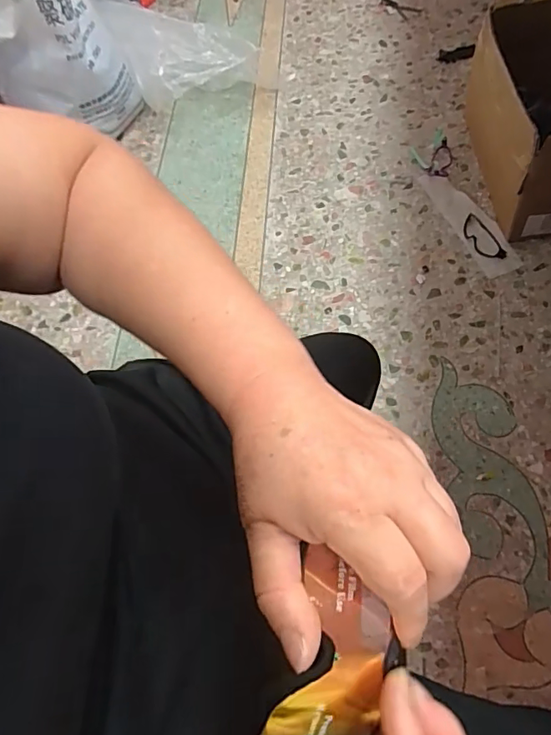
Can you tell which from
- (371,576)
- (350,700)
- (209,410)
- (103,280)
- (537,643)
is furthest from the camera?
(537,643)

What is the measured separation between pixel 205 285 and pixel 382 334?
2.846 ft

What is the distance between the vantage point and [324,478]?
212 mm

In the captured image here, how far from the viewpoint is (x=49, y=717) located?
0.19m

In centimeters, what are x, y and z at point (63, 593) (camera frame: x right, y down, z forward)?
(-7.6, 8.3, 20.7)

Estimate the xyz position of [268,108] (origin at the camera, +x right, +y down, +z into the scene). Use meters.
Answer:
(-0.010, -0.816, 1.533)

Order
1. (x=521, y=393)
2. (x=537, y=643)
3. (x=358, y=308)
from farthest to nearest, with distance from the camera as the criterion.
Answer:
(x=358, y=308) > (x=521, y=393) > (x=537, y=643)

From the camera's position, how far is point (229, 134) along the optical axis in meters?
1.45

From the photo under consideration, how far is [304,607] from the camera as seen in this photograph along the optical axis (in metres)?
0.20

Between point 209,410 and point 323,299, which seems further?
point 323,299

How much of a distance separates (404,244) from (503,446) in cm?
54.6

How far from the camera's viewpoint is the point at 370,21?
62.01 inches

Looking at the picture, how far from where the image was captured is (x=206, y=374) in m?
0.26

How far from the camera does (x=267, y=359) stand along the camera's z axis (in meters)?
0.25

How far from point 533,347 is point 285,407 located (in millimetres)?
948

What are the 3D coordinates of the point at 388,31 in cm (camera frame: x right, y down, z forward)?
(37.8, -111.3, 153.2)

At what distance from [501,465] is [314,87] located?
4.167 feet

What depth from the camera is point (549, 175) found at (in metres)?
0.91

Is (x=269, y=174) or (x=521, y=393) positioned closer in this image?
(x=521, y=393)

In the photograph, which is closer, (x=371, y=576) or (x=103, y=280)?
(x=371, y=576)

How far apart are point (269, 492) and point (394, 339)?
36.06 inches

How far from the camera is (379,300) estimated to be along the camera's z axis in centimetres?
112.6

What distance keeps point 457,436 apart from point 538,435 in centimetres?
16.2
